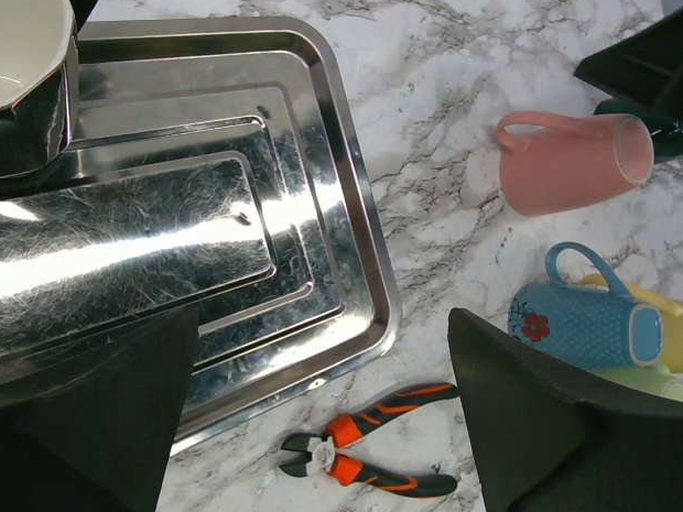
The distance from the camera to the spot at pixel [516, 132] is 16.9 inches.
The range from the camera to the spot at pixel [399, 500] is 13.7 inches.
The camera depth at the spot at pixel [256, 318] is 11.7 inches.
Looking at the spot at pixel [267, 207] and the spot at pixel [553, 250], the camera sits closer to the spot at pixel [267, 207].
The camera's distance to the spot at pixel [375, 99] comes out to 13.9 inches.
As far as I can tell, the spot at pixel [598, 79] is 12.2 inches from the camera.
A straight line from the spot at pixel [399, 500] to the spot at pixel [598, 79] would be 14.0 inches long.
